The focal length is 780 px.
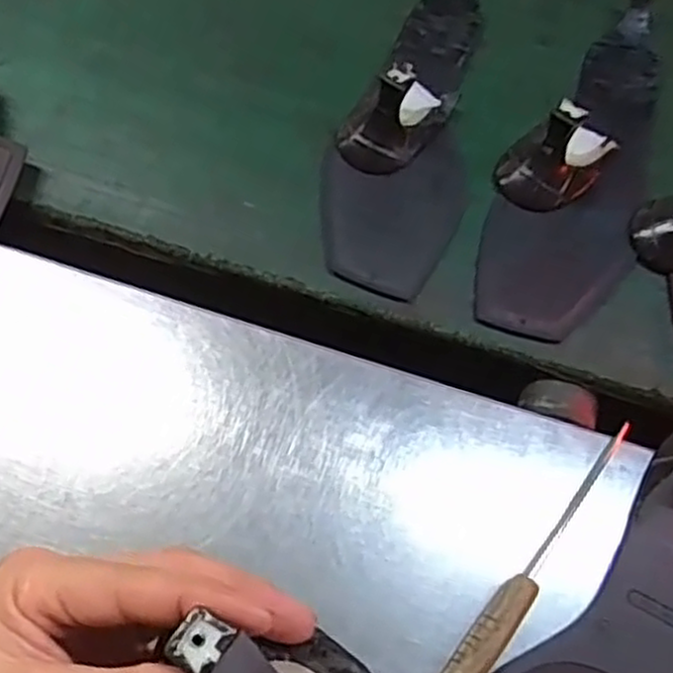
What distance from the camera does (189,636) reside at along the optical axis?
21.4cm

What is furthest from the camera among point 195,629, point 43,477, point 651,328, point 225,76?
point 225,76

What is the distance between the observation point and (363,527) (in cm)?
39.1

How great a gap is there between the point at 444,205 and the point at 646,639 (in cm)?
26.4

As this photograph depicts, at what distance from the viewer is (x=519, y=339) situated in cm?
45.7

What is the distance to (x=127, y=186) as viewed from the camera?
1.602 ft

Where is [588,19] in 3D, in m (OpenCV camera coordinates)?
(0.170, -0.214, 0.554)

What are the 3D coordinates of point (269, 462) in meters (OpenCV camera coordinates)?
(-0.035, 0.065, 0.402)

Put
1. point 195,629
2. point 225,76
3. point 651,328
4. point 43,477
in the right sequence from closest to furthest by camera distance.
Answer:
point 195,629, point 43,477, point 651,328, point 225,76

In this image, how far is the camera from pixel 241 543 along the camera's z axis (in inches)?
15.15

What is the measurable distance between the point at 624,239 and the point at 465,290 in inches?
4.01

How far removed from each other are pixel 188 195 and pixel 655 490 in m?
0.31

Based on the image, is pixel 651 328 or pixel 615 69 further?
pixel 615 69

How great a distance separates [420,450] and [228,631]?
212mm

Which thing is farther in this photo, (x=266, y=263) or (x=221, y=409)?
(x=266, y=263)

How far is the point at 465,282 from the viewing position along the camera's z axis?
1.542 feet

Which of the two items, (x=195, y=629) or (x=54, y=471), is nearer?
(x=195, y=629)

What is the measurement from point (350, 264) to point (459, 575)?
189 mm

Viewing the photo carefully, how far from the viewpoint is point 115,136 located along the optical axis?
19.88 inches

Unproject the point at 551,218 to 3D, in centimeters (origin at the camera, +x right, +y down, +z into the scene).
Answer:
(13.1, -7.1, 49.1)

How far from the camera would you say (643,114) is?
52.2 centimetres

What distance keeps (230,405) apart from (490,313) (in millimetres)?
162

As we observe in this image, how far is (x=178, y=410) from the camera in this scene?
1.356ft
